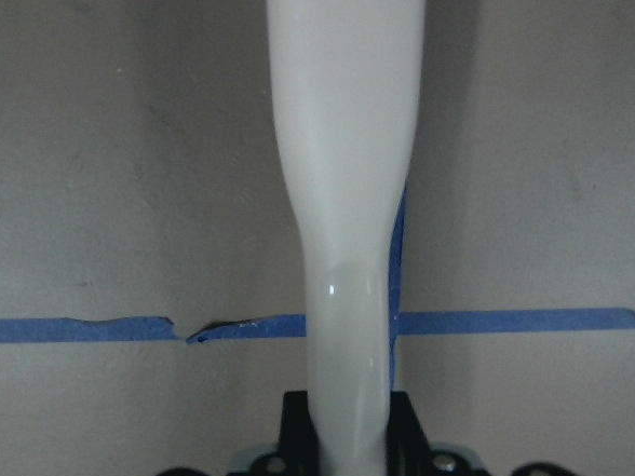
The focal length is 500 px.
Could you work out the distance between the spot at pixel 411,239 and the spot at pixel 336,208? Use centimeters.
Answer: 6.6 cm
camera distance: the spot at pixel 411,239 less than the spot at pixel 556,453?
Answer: yes
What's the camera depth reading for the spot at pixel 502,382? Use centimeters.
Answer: 21.3 cm
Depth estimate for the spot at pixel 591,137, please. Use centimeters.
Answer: 18.8 cm
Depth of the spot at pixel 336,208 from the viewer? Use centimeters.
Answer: 13.5 cm
